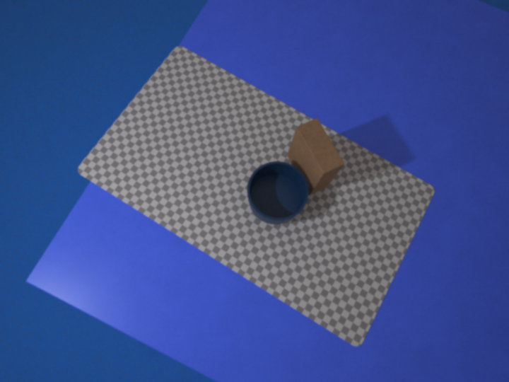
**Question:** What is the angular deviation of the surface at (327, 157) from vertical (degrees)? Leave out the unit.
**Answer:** 90

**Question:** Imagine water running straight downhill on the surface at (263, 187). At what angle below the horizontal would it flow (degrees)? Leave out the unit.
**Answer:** 0

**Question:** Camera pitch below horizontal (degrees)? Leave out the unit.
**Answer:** 73

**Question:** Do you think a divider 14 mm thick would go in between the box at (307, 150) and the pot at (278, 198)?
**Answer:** no

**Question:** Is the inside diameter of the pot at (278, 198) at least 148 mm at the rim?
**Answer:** no

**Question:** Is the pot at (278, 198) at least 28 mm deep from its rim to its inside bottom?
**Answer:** yes

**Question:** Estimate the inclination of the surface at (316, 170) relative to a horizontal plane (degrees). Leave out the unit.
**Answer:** 90

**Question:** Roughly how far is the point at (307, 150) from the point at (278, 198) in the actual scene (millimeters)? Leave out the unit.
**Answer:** 133

